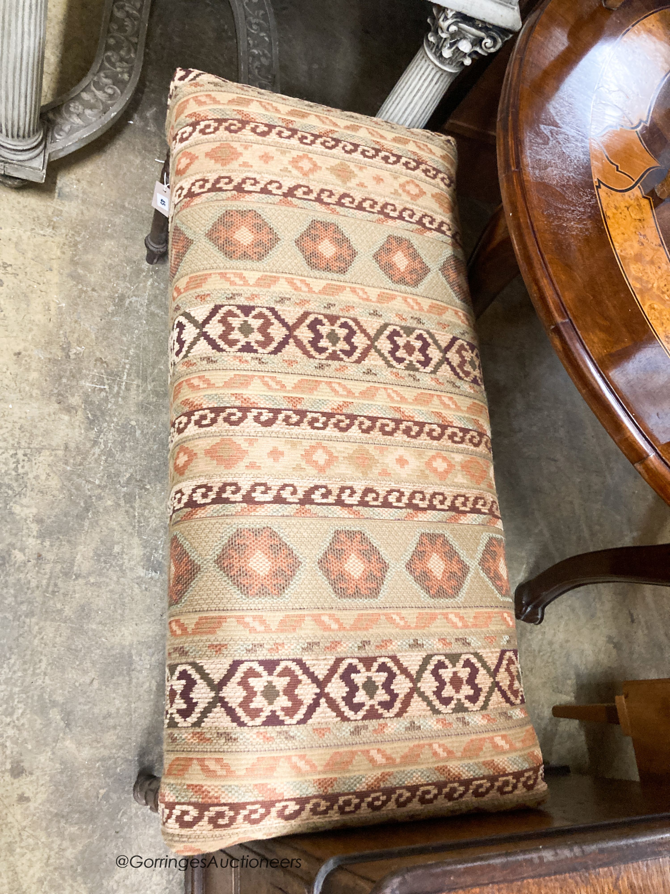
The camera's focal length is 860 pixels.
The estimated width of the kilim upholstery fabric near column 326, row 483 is 0.43 m.
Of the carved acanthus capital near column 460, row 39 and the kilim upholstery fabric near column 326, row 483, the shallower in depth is the kilim upholstery fabric.
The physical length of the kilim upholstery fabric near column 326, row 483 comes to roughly 0.95 m.
